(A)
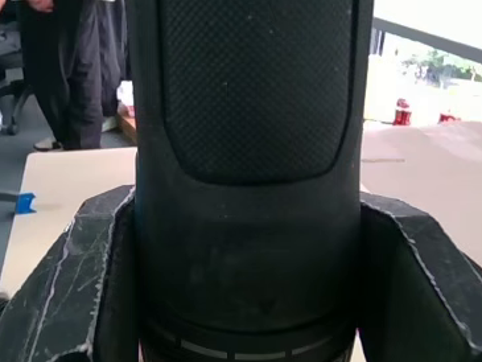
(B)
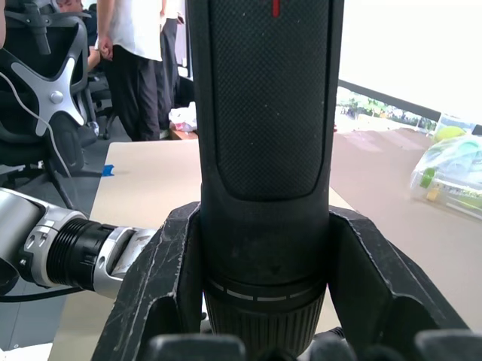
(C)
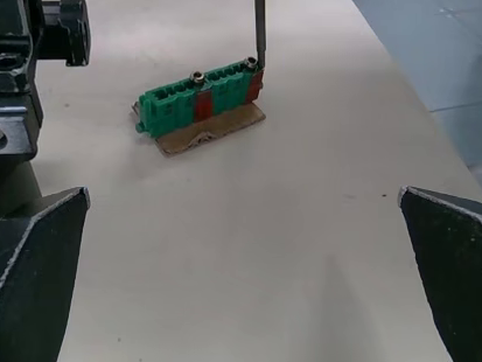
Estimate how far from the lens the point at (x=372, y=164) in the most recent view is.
~6.2 inches.
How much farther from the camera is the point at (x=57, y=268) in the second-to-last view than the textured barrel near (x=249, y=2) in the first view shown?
6.9 inches.
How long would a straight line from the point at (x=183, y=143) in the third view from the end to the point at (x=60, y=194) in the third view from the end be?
~20.1 inches.
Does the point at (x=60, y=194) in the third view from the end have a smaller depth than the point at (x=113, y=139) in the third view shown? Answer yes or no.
No.
